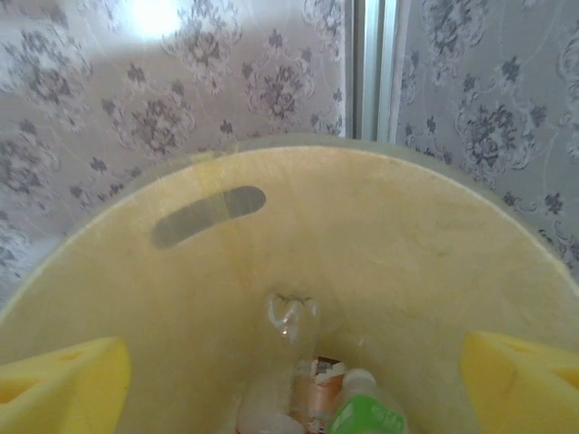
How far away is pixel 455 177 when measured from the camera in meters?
0.202

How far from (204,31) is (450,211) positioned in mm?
222

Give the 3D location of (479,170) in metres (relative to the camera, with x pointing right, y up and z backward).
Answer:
(0.143, 0.036, -0.266)

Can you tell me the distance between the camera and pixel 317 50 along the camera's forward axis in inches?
12.32

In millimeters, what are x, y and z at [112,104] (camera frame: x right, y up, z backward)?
(-141, 90, -278)

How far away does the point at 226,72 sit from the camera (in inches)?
11.65

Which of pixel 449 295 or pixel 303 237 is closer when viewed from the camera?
pixel 449 295

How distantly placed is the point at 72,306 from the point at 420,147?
0.976 ft

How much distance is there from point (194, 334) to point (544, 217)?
0.888 feet

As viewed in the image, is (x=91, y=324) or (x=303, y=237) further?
(x=303, y=237)

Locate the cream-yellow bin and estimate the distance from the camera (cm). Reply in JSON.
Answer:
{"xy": [407, 235], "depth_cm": 24.4}

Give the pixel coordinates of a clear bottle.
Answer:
(291,320)

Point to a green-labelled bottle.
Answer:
(366,419)

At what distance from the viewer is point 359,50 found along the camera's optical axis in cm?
31.0

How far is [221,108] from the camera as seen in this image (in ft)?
1.029

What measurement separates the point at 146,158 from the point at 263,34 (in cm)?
14.8

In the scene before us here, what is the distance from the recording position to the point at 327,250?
0.944 feet

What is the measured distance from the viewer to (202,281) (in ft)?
0.926

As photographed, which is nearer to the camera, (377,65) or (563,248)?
(563,248)

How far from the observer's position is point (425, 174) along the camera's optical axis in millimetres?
211
